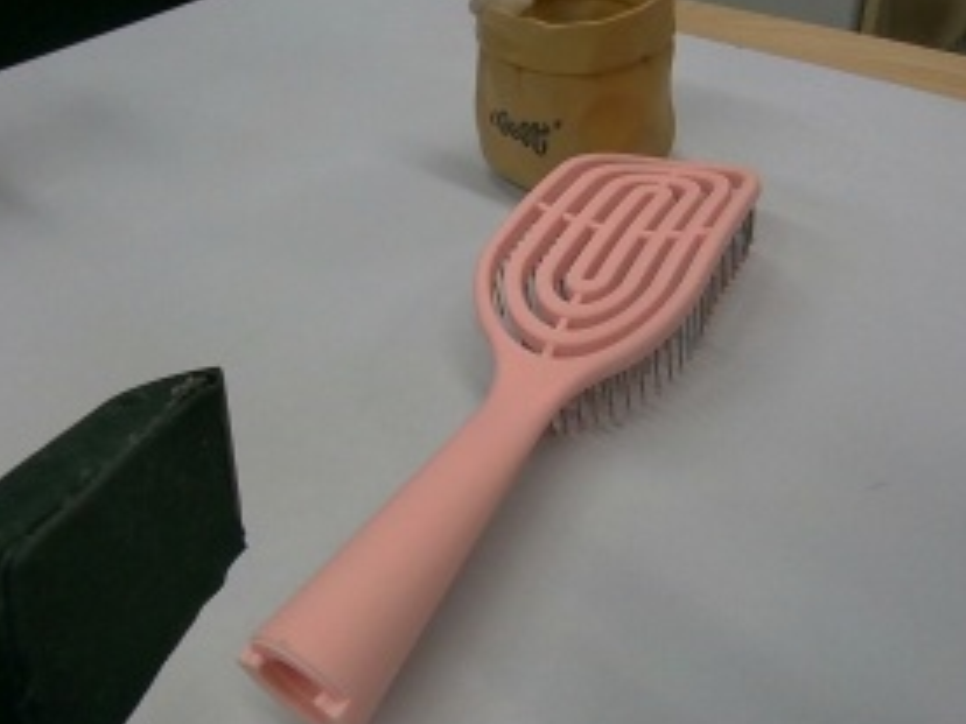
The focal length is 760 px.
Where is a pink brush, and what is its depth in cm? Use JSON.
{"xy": [614, 253], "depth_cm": 23.7}
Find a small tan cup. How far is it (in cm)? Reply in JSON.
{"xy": [579, 54], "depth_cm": 26.9}
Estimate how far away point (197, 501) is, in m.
0.081
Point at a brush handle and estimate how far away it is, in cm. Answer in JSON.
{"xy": [330, 648], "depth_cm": 15.2}
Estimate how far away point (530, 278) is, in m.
0.238
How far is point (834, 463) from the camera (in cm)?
21.0
